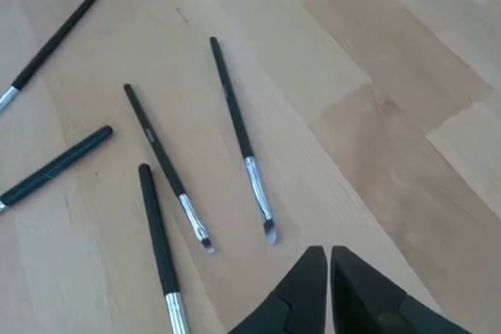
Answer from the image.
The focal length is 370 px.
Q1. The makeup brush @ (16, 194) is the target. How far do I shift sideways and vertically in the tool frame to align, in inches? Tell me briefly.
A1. Go 7.5in left and 0.8in down.

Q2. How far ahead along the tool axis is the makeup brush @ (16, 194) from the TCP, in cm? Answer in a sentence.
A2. Counting only the direction the gripper points, the makeup brush @ (16, 194) is ahead of the jaw tips by 12.9cm.

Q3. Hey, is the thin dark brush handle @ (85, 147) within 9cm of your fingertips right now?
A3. No.

